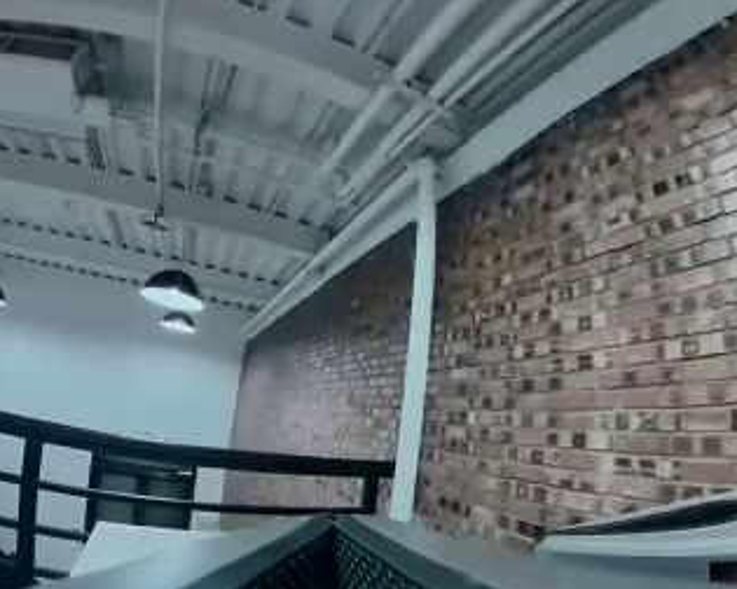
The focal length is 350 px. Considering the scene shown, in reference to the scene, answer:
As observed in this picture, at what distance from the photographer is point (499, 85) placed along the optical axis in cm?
187.4

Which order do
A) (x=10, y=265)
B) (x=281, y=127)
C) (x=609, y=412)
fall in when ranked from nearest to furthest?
(x=609, y=412) < (x=281, y=127) < (x=10, y=265)

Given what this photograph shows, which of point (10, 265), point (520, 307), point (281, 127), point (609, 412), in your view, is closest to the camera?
point (609, 412)

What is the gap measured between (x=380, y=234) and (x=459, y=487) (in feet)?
5.68

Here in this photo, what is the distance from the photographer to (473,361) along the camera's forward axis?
143.0cm

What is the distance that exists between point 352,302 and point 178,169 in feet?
6.14

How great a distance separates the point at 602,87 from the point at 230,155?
2420 millimetres

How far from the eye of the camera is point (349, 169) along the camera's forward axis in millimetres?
2449

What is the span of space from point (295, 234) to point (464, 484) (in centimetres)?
276.1

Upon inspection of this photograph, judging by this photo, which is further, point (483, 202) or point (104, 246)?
point (104, 246)

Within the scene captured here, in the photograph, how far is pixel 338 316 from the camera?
2818 millimetres

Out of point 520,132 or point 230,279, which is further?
point 230,279

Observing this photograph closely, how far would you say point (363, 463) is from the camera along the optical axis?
4.788 ft

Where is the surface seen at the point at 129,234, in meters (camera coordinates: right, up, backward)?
(-2.966, 0.833, -3.918)

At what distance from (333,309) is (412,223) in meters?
1.10

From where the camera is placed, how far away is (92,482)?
4.60m

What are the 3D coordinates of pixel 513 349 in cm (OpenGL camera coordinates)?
(54.0, -19.4, -126.8)

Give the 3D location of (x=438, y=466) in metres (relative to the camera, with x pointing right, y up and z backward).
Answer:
(0.313, -0.729, -1.400)

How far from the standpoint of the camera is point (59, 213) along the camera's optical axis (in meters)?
3.34

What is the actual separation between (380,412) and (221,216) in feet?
7.54

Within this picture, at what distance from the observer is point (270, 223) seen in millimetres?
3304

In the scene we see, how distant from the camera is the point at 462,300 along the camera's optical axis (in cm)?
160.0

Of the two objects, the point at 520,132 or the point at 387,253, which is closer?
the point at 520,132
